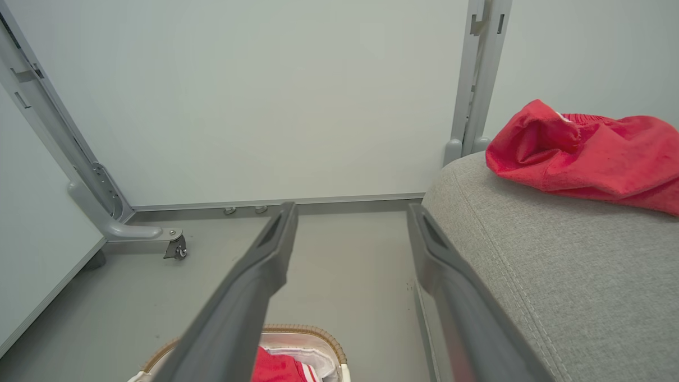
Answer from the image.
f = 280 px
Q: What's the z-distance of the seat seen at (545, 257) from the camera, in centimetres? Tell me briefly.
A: The seat seen at (545, 257) is at a depth of 24.1 cm.
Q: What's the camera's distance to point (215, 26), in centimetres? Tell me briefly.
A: The z-distance from the camera to point (215, 26) is 62.5 cm.
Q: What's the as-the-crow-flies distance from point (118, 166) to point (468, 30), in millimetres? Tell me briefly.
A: Point (118, 166) and point (468, 30) sit about 990 mm from each other.
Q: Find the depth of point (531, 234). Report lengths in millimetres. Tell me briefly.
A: Looking through the camera, point (531, 234) is about 265 mm away.
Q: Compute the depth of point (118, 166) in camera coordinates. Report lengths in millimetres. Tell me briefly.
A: The range from the camera to point (118, 166) is 835 mm.
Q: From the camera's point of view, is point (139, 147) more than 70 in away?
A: no
